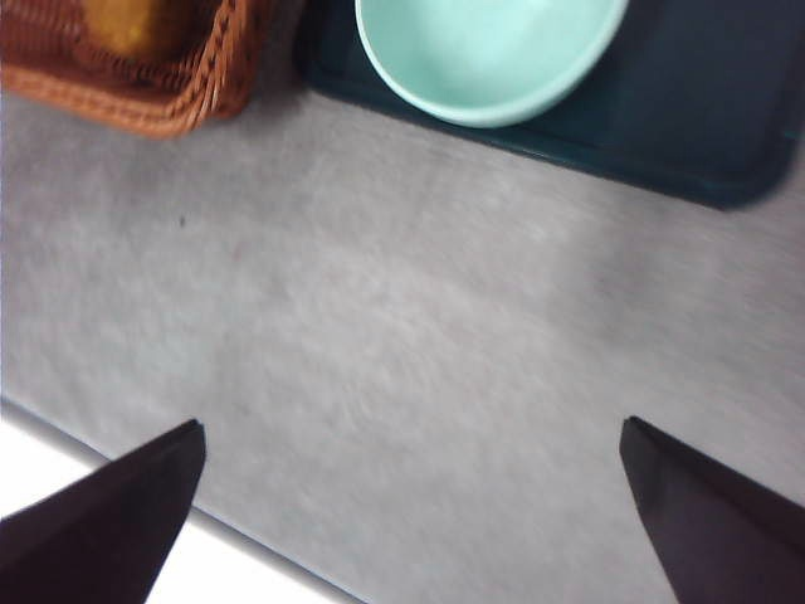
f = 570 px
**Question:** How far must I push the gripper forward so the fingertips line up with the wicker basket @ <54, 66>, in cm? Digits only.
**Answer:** 27.2

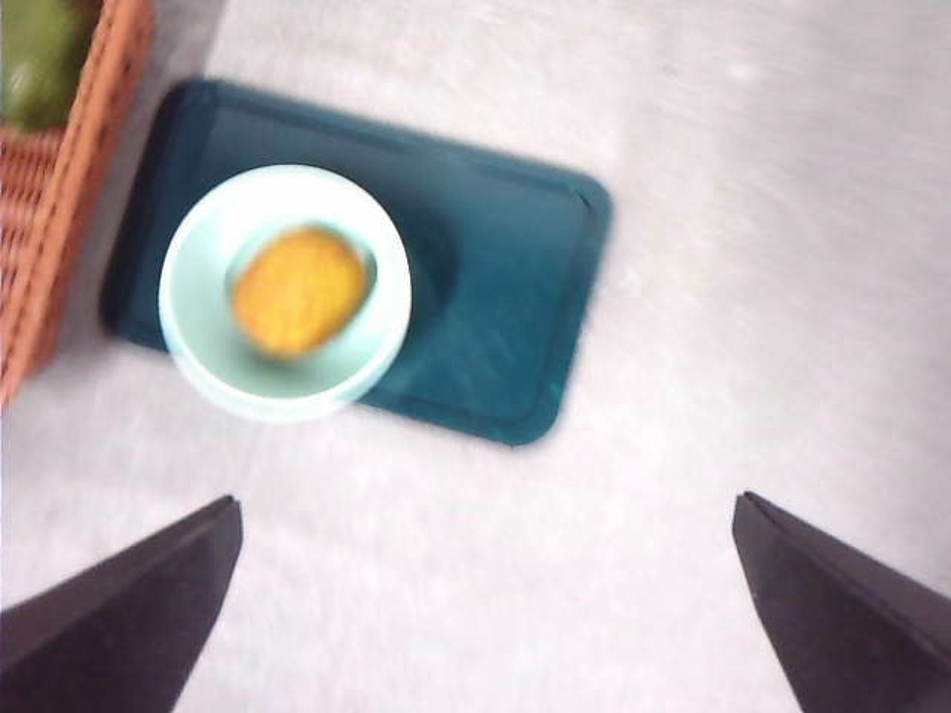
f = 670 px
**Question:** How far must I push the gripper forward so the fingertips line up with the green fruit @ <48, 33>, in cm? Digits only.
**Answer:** 26.6

